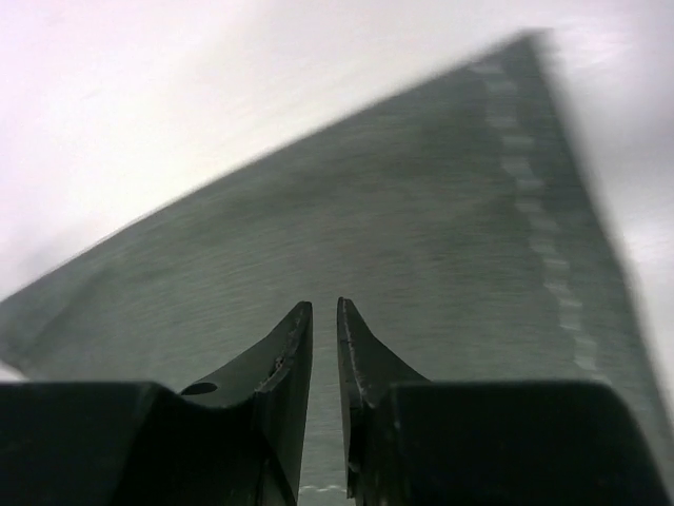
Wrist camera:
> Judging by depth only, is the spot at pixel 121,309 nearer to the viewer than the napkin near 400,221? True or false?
False.
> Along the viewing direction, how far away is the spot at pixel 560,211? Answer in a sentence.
The estimated depth of the spot at pixel 560,211 from the camera is 18.9 cm.
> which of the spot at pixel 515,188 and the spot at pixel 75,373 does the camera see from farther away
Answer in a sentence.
From the camera's viewpoint, the farther of the spot at pixel 515,188 and the spot at pixel 75,373 is the spot at pixel 75,373.
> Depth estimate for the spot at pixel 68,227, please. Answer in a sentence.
Looking through the camera, the spot at pixel 68,227 is about 33.0 cm away.
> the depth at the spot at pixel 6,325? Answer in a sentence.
Measured from the camera, the spot at pixel 6,325 is 42.0 cm away.
